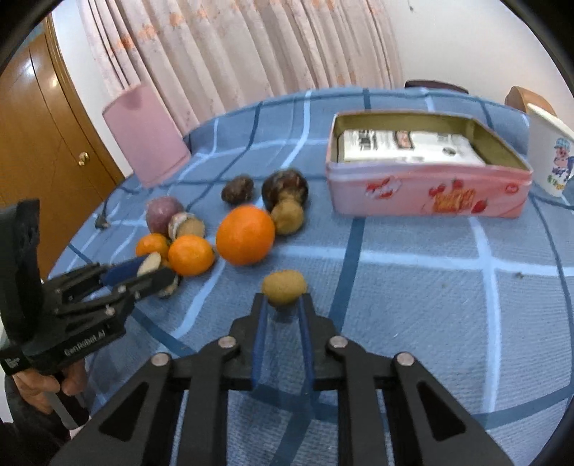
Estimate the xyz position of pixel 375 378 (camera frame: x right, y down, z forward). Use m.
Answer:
(0.033, 0.047, 0.061)

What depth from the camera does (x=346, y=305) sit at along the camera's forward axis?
0.126 meters

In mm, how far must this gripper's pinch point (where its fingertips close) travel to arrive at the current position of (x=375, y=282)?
61

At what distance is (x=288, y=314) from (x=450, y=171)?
0.501 feet

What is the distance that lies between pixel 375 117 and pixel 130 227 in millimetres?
405

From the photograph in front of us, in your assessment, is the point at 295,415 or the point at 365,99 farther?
the point at 365,99

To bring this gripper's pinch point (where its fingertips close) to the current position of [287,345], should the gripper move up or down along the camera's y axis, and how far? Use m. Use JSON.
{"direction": "down", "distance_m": 0.022}

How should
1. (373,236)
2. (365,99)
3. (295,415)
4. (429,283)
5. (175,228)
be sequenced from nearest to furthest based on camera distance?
(295,415)
(429,283)
(373,236)
(175,228)
(365,99)

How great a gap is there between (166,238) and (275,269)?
129 millimetres

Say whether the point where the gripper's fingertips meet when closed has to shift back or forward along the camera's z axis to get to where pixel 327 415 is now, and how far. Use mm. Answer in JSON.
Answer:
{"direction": "back", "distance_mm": 45}

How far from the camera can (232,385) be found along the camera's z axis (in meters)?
0.063

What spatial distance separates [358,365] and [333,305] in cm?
6.7

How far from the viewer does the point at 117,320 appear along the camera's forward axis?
0.329ft

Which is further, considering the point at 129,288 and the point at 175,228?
the point at 175,228

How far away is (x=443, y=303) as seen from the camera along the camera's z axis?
0.337 feet

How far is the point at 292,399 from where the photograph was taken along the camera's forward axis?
0.096m

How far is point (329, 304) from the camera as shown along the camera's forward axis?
13.0 centimetres

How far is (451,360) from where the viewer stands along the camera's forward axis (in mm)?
80

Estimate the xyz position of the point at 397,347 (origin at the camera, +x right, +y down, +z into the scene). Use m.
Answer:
(0.064, 0.056, 0.098)

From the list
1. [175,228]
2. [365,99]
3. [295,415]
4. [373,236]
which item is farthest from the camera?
[365,99]

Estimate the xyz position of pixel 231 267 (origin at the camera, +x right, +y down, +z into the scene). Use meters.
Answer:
(-0.040, 0.018, 0.177)

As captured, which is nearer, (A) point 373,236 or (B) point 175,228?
(A) point 373,236

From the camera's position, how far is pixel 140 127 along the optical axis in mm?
329

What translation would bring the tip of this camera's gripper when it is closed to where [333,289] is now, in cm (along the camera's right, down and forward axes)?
(3.3, -0.9, 0.7)

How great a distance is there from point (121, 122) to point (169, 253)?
363 mm

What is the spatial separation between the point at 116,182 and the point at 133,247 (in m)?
0.970

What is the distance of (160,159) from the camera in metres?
0.386
